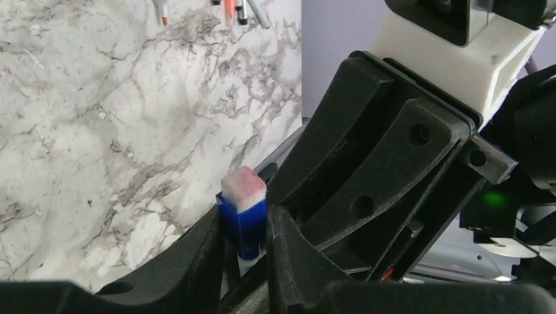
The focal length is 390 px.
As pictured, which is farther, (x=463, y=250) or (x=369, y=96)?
(x=463, y=250)

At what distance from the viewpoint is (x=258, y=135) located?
570 millimetres

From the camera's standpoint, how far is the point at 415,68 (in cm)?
16.1

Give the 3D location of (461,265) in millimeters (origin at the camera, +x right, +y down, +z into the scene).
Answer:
(215, 128, 459)

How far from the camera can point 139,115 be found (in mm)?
324

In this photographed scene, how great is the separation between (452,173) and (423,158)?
3.1 cm

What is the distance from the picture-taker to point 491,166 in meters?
0.14

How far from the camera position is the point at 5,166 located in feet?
0.72

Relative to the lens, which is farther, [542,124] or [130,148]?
[130,148]

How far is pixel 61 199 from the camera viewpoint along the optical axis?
0.26m

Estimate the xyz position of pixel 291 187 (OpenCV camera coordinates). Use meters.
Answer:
(0.005, 0.013, 0.159)

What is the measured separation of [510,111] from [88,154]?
268 millimetres

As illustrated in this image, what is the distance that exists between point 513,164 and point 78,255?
278mm

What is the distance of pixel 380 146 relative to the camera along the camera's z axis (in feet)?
0.47

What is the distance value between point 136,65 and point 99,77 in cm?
4.0

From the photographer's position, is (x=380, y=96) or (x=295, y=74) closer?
(x=380, y=96)

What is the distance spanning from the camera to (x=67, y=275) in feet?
0.89
